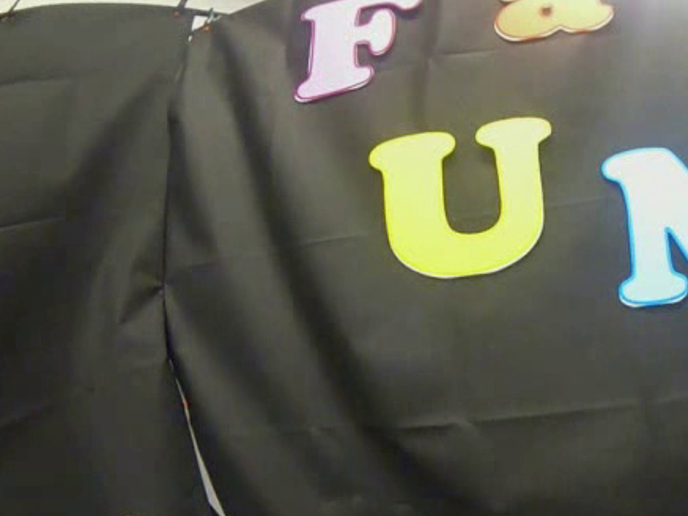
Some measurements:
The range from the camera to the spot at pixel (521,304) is 0.839 metres.
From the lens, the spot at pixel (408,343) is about 0.918 metres away.
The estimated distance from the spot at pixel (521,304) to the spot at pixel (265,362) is 0.515 metres.
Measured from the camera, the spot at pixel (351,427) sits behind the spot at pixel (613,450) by 0.238 metres.
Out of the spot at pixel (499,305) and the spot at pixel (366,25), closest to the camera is the spot at pixel (499,305).
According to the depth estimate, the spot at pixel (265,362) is 1.013 metres from the camera.
